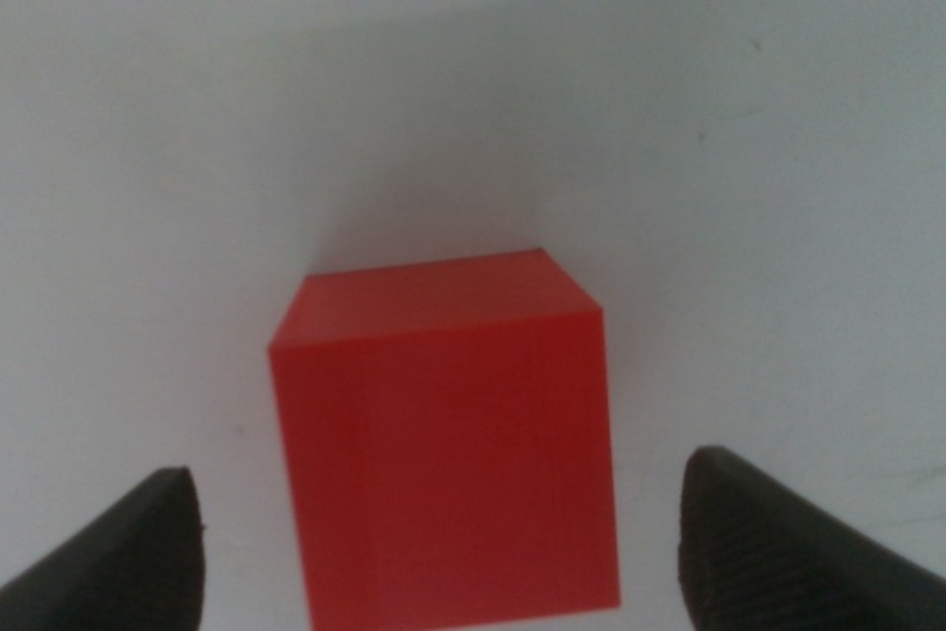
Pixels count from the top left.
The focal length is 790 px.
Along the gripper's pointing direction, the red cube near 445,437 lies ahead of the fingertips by 7 mm.
